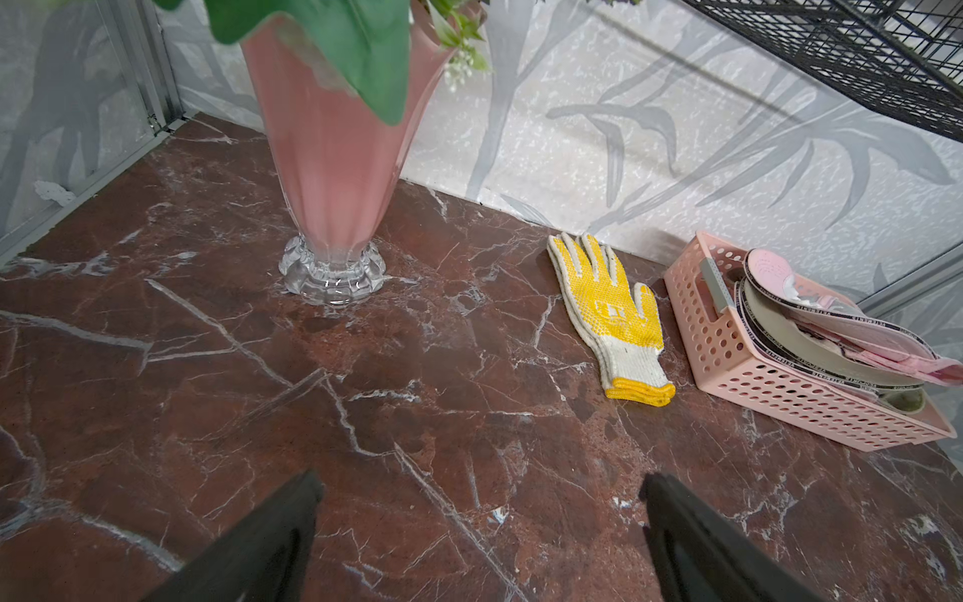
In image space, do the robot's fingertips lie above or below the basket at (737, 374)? In the picture, the robot's fingertips are below the basket at (737, 374).
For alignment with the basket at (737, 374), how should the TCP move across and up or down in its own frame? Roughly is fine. Go 28 cm right and 15 cm down.
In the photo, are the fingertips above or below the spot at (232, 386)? The fingertips appear below the spot at (232, 386) in the photo.
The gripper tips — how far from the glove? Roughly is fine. Approximately 35 cm.
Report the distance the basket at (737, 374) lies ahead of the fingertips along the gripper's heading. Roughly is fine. About 23 cm.
